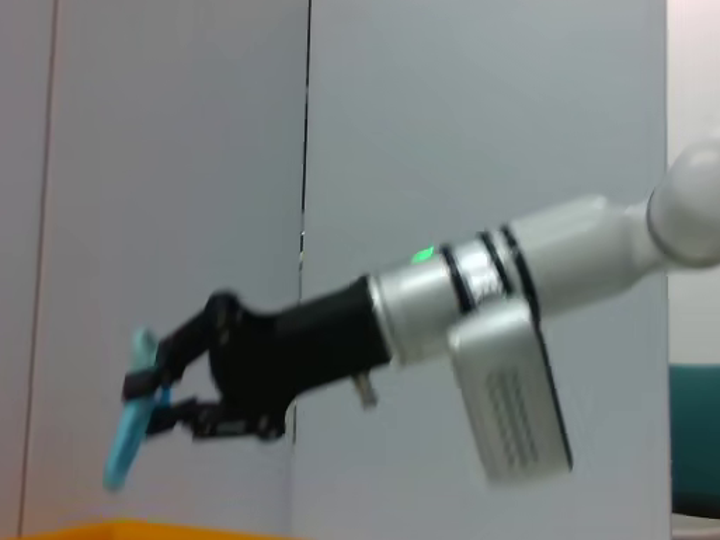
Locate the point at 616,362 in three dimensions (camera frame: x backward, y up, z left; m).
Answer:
(-0.842, -0.091, -0.252)

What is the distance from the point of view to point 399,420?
3.009 feet

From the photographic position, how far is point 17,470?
1.948 ft

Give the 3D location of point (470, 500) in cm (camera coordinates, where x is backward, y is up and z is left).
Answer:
(-87.8, -23.7, -11.4)

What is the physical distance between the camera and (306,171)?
995 mm

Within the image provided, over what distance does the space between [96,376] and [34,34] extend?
0.258 meters

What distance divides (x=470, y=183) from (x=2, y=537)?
0.566m

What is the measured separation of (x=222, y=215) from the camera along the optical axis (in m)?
0.836

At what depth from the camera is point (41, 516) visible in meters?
0.614

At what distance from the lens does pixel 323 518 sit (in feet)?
3.069

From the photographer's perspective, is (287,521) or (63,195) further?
(287,521)

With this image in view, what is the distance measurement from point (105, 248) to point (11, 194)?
10.1 cm

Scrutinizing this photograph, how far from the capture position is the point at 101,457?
26.41 inches

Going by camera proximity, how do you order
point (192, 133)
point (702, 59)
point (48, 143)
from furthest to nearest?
point (702, 59) > point (192, 133) > point (48, 143)

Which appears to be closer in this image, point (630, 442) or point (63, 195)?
point (63, 195)

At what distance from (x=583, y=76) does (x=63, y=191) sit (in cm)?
53.6

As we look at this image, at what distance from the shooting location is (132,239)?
71.1 cm

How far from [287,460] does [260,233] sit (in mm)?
256

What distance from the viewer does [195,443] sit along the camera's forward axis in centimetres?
78.9

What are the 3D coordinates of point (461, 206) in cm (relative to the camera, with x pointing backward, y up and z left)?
(-92.1, 6.8, -10.9)

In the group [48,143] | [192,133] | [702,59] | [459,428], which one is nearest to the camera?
[48,143]

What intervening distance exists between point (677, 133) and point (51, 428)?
231.7 cm

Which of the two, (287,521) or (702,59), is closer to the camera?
(287,521)
